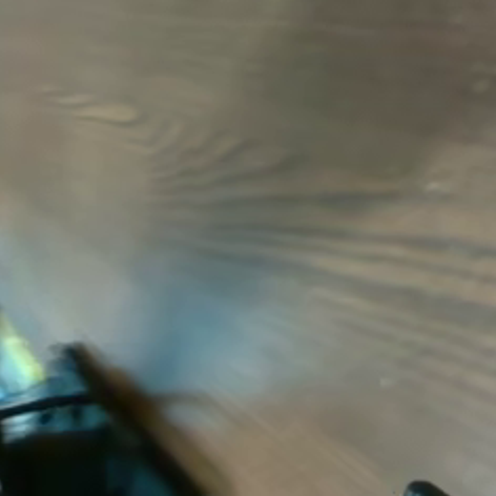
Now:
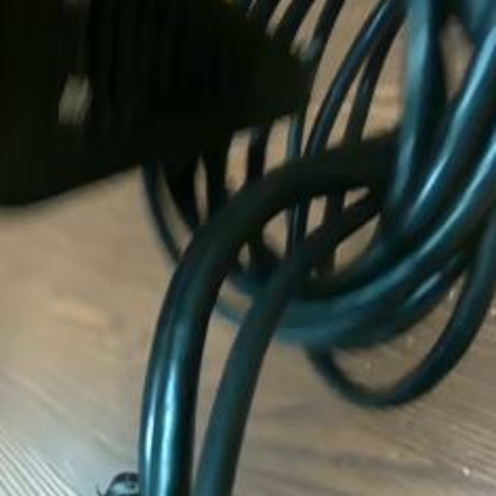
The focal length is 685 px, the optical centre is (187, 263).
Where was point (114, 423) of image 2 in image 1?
[149, 209]
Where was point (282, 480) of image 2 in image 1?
[277, 229]
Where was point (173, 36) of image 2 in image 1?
moved
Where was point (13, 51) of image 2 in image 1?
moved
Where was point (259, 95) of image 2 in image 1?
moved
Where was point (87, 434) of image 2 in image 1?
[129, 225]
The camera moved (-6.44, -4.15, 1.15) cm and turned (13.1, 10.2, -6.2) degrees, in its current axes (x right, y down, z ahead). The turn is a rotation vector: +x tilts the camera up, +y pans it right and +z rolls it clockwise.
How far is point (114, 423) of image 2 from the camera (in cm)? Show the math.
Match in image 1: (149, 209)
Lens distortion: small
Without the rotation = (149, 209) rotated by (-13.1, -10.2, 6.2) degrees = (21, 356)
Parallax in x = 21 - 114 = -93 px
Pixels from centre = 21 - 187 = -166 px
Depth = (focal length × move right - pixels from centre × move ahead) / parallax = (685 × (-6.44) - (-166) × 1.15) / (-93) = (-4411.4 - (-190.9)) / (-93) = -4220.5 / (-93) = 45.4 cm
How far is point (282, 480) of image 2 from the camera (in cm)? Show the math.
Match in image 1: (277, 229)
Lens distortion: small
Without the rotation = (277, 229) rotated by (-13.1, -10.2, 6.2) degrees = (149, 390)
Parallax in x = 149 - 282 = -133 px
Pixels from centre = 149 - 187 = -38 px
Depth = (focal length × move right - pixels from centre × move ahead) / parallax = (685 × (-6.44) - (-38) × 1.15) / (-133) = (-4411.4 - (-43.7)) / (-133) = -4367.7 / (-133) = 32.8 cm
